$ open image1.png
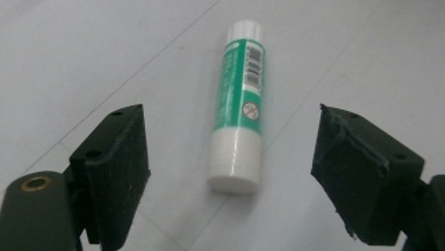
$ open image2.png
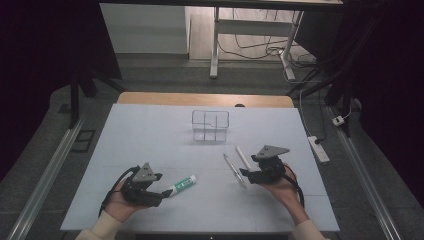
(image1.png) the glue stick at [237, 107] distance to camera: 6 inches.
